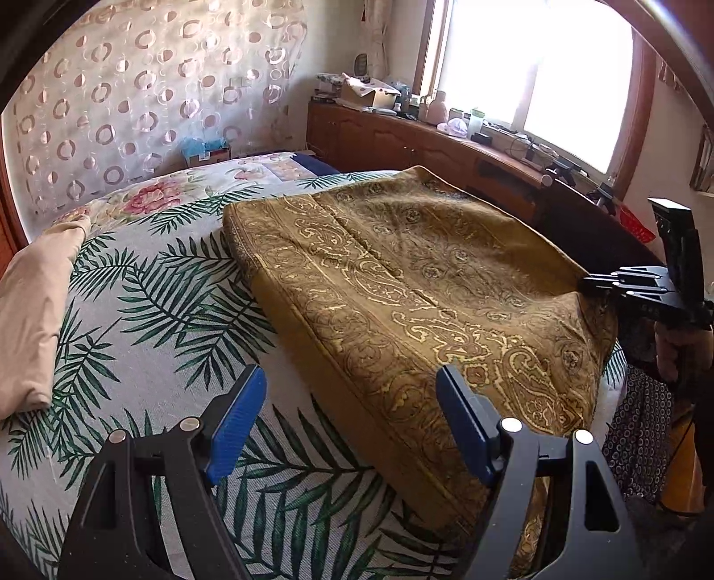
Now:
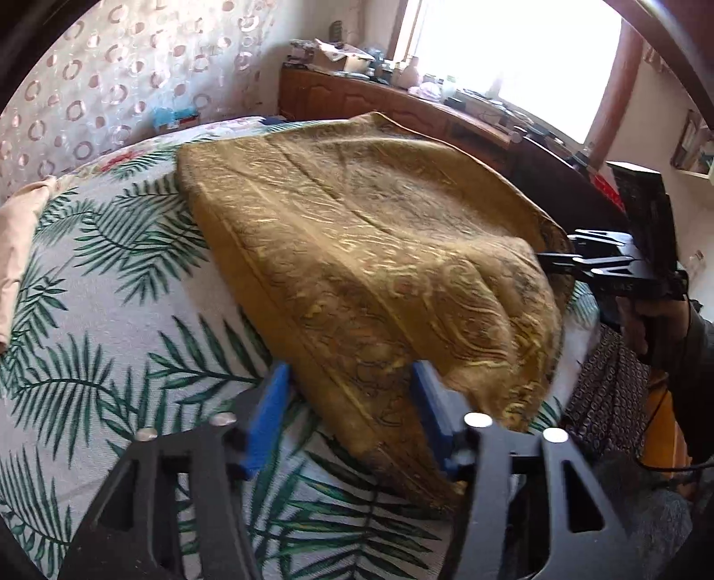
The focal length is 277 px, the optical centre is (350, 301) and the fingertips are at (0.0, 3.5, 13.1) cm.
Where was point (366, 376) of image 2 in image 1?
[448, 461]
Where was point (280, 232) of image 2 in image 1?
[353, 321]
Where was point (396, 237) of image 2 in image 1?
[459, 321]
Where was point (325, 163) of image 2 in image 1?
[379, 229]
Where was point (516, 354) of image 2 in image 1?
[562, 428]
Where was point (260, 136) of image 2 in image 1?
[308, 194]
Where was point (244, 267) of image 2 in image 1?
[322, 360]
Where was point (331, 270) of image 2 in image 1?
[410, 363]
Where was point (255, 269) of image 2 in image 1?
[334, 363]
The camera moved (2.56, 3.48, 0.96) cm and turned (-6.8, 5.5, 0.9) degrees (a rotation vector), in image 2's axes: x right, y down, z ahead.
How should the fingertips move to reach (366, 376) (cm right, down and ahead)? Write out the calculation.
Same point in image 1: (448, 461)
Lens distortion: too large to triangulate
Depth ≈ 10.7 cm
Right of the camera = (x − centre x) × depth ÷ focal length = (366 − 350) × 10.7 ÷ 277 = 0.6 cm
Down from the camera = (y − centre y) × depth ÷ focal length = (376 − 301) × 10.7 ÷ 277 = 2.9 cm
Offset = (right, down, depth) − fingertips = (0.6, 2.9, 10.7) − (0.0, 3.5, 13.1) = (0.6, -0.6, -2.4) cm
If I closed now, would that point be between the fingertips? maybe
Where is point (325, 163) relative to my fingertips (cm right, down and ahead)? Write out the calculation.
Same point in image 1: (379, 229)
Lens distortion: too large to triangulate
Depth ≈ 23.3 cm
Right of the camera ≈ -2.3 cm
Down from the camera ≈ -12.8 cm
Offset = (right, down, depth) − fingertips = (-2.3, -12.8, 23.3) − (0.0, 3.5, 13.1) = (-2.3, -16.3, 10.2) cm
If I closed now, would that point be between the fingertips? no
